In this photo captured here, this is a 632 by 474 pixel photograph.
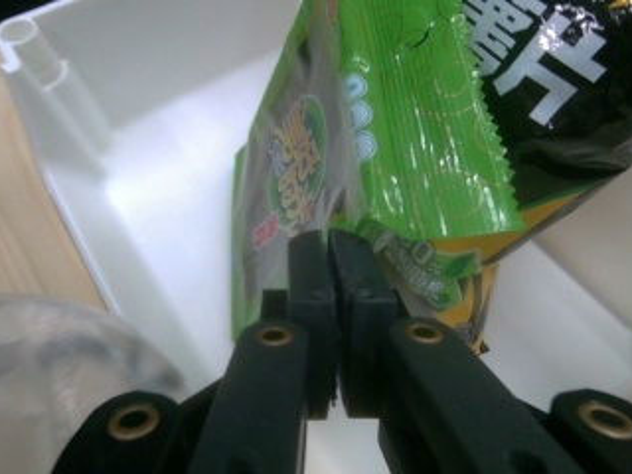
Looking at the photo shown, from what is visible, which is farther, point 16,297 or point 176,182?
point 176,182

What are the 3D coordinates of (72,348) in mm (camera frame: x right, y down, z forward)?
(-115, 53, 193)

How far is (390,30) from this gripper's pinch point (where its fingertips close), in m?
0.07

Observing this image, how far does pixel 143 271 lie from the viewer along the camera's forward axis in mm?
214

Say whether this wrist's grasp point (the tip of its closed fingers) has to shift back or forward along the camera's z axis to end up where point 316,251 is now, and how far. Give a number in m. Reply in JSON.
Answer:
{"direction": "back", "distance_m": 0.020}

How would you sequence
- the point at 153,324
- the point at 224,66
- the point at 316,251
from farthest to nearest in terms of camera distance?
the point at 224,66, the point at 153,324, the point at 316,251

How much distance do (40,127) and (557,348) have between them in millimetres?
263

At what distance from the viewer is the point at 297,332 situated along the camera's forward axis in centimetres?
7.0

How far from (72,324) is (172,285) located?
0.05 metres

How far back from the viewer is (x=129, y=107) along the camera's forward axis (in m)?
0.25

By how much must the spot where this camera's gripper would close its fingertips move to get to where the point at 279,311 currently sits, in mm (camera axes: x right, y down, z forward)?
(-8, 8, -29)

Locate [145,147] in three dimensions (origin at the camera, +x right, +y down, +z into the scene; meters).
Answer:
(-0.103, -0.054, 0.251)

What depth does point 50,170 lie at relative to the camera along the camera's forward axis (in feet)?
0.69

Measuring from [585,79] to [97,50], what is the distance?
215 millimetres

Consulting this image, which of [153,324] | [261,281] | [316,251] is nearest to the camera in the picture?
[316,251]

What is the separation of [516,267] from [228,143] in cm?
17.3

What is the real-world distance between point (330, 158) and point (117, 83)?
0.581 feet

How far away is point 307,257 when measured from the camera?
0.298 feet

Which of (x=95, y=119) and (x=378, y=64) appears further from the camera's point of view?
(x=95, y=119)

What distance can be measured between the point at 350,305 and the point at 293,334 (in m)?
0.01

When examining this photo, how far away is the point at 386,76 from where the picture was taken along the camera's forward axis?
0.11m

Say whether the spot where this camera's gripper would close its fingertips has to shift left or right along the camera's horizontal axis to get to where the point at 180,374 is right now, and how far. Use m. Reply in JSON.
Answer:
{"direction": "left", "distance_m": 0.061}

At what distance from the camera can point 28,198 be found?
23.4cm

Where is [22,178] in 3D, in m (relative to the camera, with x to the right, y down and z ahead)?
(-0.173, -0.034, 0.240)

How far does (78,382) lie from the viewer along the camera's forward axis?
188 millimetres

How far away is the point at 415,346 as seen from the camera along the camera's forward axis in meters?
0.07

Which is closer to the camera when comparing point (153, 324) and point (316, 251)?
point (316, 251)
